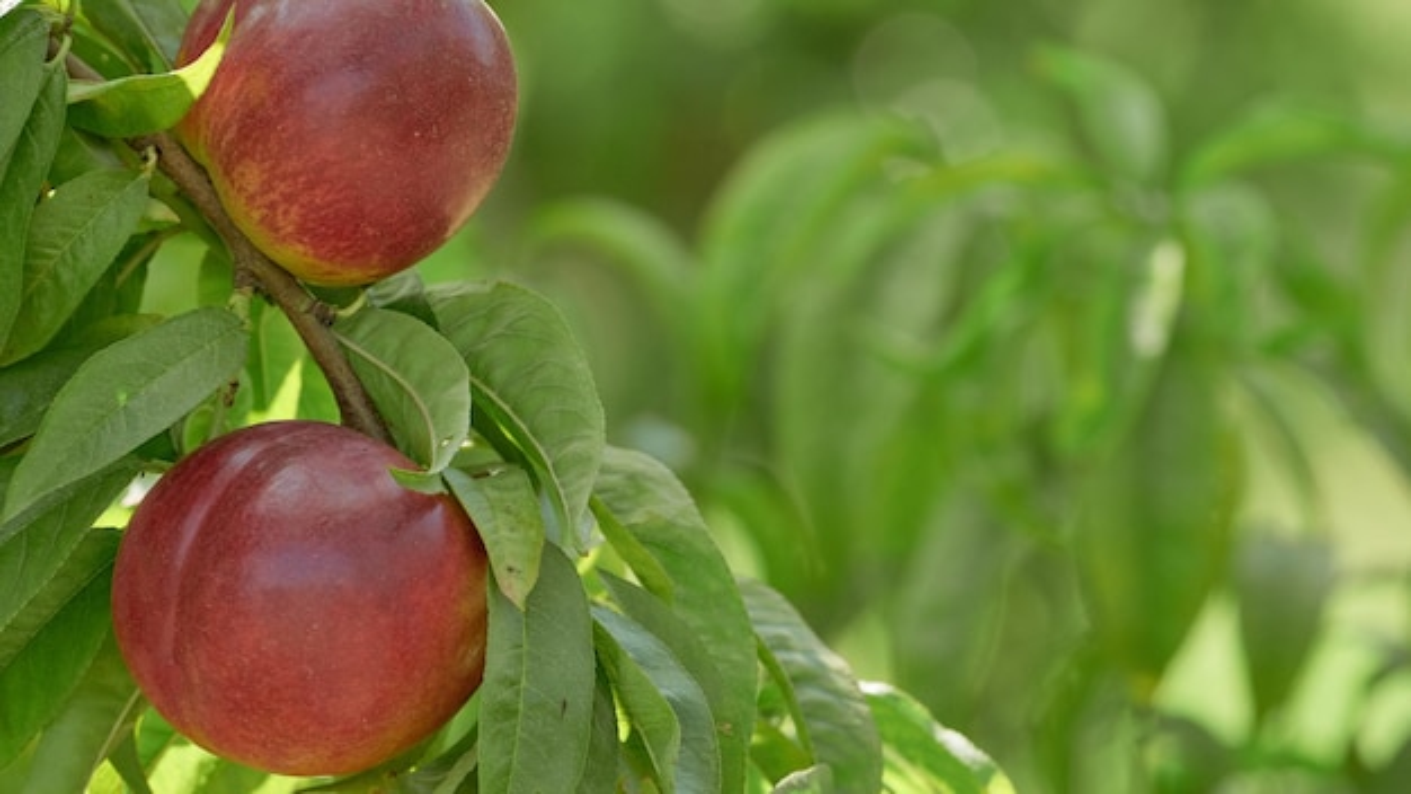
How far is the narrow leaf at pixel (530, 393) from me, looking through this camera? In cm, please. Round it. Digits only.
61

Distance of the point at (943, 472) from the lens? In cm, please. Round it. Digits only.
110

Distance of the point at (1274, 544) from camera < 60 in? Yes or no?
Yes

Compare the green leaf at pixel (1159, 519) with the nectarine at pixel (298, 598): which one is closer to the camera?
nectarine

